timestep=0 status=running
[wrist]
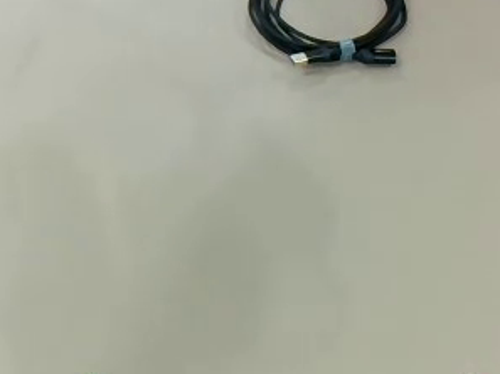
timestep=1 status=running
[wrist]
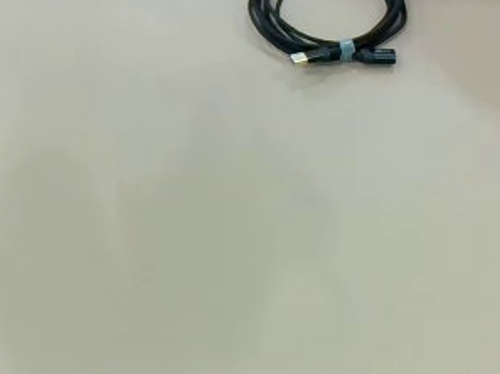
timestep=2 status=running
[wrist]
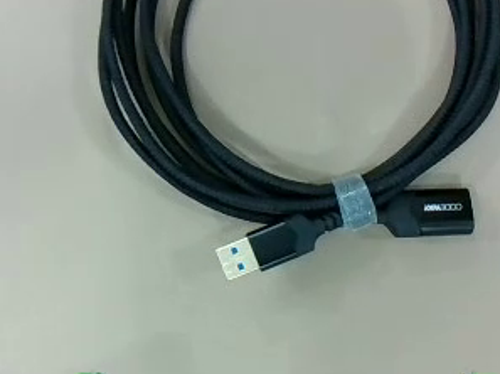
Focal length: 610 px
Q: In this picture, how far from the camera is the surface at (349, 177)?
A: 21.9 centimeters
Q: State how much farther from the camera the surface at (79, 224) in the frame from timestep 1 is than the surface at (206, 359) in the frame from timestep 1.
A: 6.5 centimeters
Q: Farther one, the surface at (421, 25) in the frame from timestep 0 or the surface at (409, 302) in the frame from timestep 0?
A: the surface at (421, 25) in the frame from timestep 0
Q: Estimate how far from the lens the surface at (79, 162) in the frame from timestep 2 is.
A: 23.8 centimeters
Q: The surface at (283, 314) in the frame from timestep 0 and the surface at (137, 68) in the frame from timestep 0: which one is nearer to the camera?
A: the surface at (283, 314) in the frame from timestep 0
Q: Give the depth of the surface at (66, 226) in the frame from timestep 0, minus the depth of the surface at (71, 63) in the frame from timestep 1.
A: -8.7 centimeters
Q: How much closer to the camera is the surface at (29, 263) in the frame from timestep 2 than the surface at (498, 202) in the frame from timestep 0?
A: 22.7 centimeters
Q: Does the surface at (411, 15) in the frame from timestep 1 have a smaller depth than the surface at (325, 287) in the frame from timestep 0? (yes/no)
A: no
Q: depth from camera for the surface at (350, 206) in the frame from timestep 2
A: 21.2 centimeters
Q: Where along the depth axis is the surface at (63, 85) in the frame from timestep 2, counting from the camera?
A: 23.7 centimeters
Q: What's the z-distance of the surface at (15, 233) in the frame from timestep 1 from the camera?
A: 50.4 centimeters
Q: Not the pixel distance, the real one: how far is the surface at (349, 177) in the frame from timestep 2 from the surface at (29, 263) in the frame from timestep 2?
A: 13.4 centimeters
